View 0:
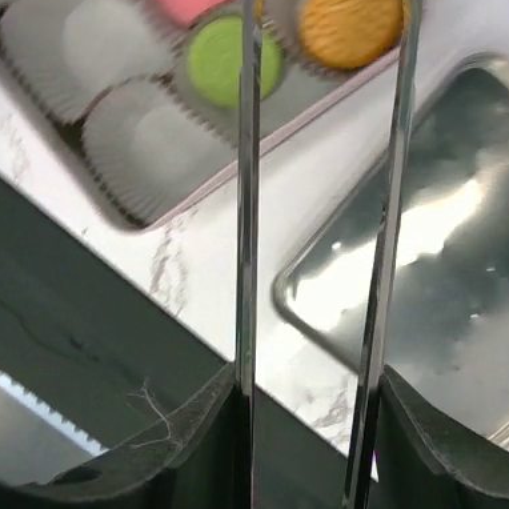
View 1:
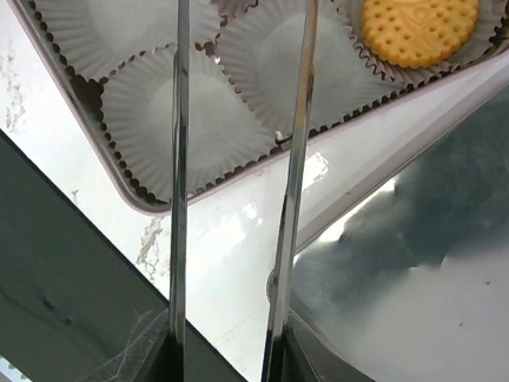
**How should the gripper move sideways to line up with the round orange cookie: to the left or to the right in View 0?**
right

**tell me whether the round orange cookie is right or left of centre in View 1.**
right

